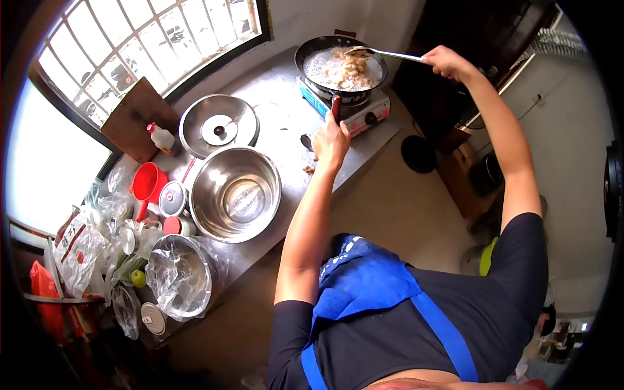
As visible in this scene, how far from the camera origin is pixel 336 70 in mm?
670

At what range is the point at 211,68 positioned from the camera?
2.465 ft

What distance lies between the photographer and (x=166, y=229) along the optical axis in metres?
0.57

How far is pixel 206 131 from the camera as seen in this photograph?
76.6 cm

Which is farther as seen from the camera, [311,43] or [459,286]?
[311,43]

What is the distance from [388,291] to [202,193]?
2.111 ft

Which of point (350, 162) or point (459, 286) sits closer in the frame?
point (459, 286)

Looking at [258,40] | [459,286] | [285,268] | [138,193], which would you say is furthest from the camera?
[258,40]

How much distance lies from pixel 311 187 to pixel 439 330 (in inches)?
14.45

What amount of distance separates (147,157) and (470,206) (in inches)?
99.43

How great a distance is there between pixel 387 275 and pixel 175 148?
0.99 metres

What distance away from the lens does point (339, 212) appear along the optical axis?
5.466 feet

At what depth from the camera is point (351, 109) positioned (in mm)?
793

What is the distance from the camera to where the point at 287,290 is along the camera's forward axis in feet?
1.11

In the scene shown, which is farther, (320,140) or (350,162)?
(350,162)

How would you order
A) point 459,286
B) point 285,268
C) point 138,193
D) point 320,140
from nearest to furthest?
point 459,286 → point 285,268 → point 320,140 → point 138,193

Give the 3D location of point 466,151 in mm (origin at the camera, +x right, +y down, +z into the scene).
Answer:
(1355, -356, 1375)

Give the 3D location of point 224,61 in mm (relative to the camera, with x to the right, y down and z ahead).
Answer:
(-445, -646, 771)

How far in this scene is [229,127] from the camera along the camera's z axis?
2.730 ft

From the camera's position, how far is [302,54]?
26.72 inches

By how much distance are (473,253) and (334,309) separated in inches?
66.26

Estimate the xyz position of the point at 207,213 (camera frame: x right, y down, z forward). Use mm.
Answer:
(-384, 80, 653)

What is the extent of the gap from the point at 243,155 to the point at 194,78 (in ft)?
1.75
